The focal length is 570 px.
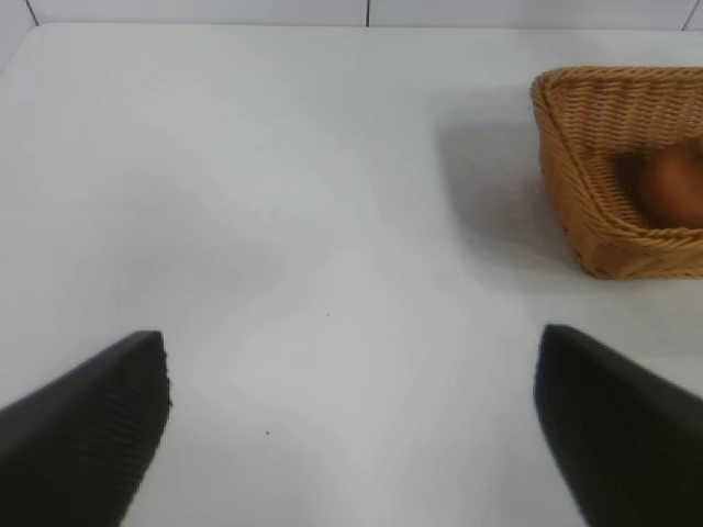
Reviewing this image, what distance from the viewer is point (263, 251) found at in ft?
1.504

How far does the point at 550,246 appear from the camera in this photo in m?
0.472

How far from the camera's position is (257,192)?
1.645 ft

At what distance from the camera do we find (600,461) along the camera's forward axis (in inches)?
3.87

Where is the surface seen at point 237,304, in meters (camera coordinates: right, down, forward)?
(-0.090, 0.042, 0.425)

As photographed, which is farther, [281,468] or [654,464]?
[281,468]

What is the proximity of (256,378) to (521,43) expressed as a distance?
0.506 meters

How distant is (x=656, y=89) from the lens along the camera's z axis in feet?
1.621

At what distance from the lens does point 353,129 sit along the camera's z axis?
1.842ft

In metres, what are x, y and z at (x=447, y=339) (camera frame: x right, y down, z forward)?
(0.065, 0.066, 0.412)

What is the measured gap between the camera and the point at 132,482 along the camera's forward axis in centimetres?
10.6

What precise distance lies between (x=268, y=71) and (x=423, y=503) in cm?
46.2

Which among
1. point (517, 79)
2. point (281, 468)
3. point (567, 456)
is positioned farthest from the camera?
point (517, 79)

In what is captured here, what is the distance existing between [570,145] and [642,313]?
0.454ft

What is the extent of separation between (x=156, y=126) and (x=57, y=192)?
0.366ft

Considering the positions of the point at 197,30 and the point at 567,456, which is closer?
the point at 567,456

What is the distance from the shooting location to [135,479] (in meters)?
0.108

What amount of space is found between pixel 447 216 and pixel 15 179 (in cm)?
37.9

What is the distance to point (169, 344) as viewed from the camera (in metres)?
0.402

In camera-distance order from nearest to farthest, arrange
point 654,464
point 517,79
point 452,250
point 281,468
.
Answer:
point 654,464, point 281,468, point 452,250, point 517,79

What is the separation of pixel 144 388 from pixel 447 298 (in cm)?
34.4

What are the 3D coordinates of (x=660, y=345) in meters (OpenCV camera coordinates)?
(0.219, 0.070, 0.415)
